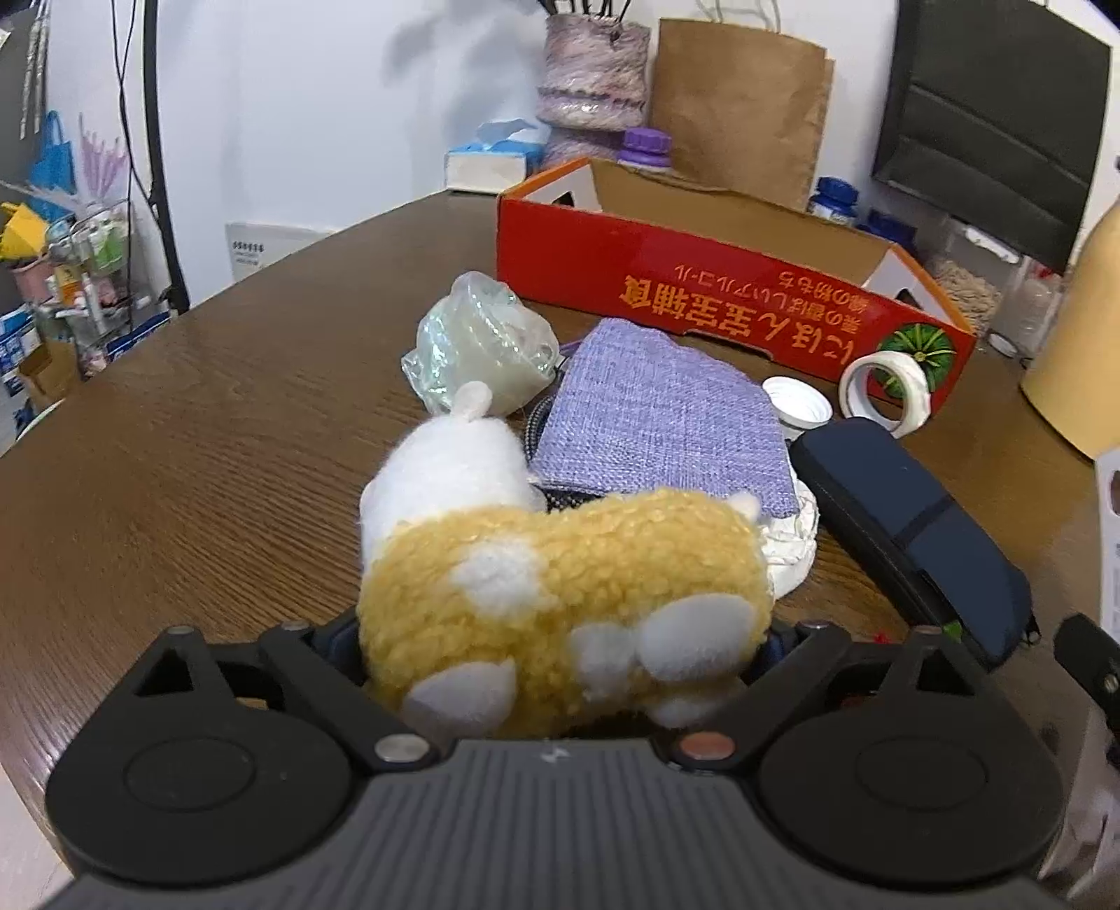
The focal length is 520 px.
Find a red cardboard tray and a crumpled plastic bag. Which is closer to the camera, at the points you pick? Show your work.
Red cardboard tray: pixel (700, 295), depth ~ 30.2 cm
Crumpled plastic bag: pixel (476, 344), depth ~ 20.8 cm
Compare the depths: 20.8 < 30.2
Answer: crumpled plastic bag
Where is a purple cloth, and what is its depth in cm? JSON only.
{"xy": [658, 419], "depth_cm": 20.8}
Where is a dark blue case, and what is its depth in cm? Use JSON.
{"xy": [910, 531], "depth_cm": 17.7}
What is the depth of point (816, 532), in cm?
20.8
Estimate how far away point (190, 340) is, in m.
0.285
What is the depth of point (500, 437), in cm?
15.2
